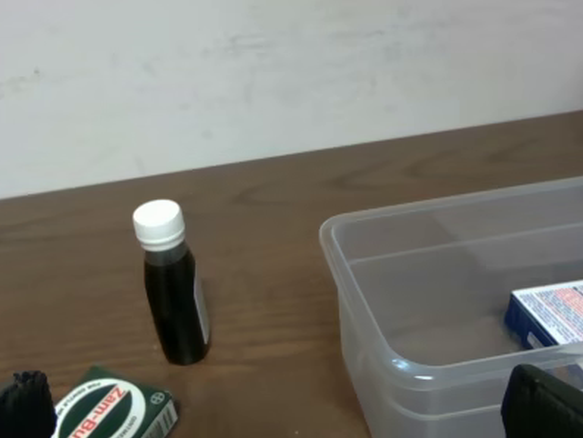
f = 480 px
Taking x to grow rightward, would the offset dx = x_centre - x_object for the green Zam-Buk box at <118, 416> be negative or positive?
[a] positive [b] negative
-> a
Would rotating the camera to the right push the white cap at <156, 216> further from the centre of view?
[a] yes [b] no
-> a
